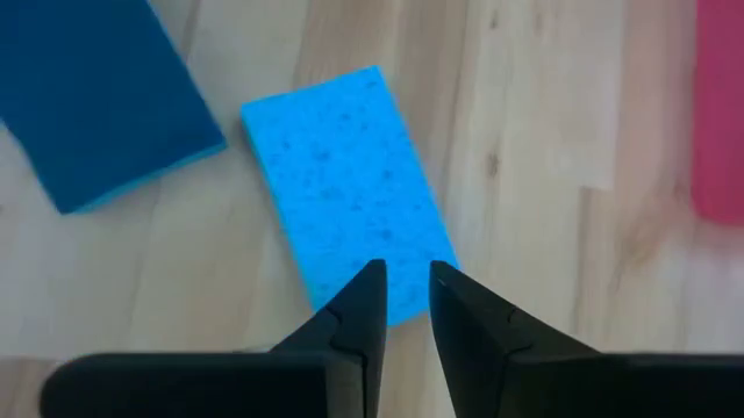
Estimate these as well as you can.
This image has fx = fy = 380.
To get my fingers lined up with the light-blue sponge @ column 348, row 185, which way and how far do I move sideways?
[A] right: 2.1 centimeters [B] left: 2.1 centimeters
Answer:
B
